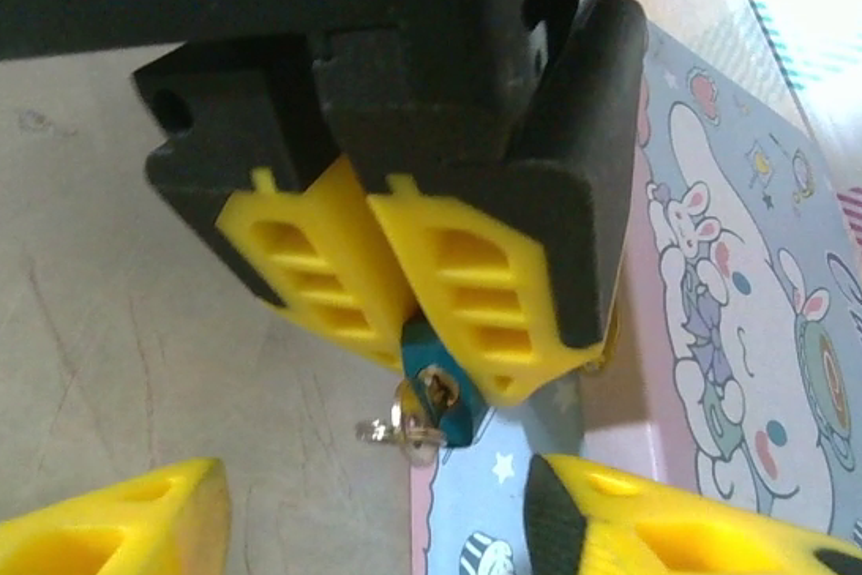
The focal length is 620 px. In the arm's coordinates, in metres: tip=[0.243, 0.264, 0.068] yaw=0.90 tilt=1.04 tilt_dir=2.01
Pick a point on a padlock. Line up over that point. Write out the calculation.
Padlock: pixel (434, 381)
Spot straight below the gripper: (219, 506)
Offset right in the picture ≈ 0.013 m
Offset up in the picture ≈ 0.019 m
Picture right, in the arm's axes = (cos(yaw), sin(yaw)) = (cos(0.90), sin(0.90)) = (0.622, 0.783)
Picture up, in the arm's axes = (-sin(yaw), cos(yaw)) = (-0.783, 0.622)
Move = offset right * picture right + offset up * picture up = 0.013 * (0.622, 0.783) + 0.019 * (-0.783, 0.622) = (-0.007, 0.022) m
Goal = tip + move = (0.243, 0.264) + (-0.007, 0.022) = (0.236, 0.286) m
Length of the move = sqrt((-0.007)^2 + 0.022^2) = 0.023 m
Lined up to begin with (within 0.02 m)? 0.023 >= 0.02, so no
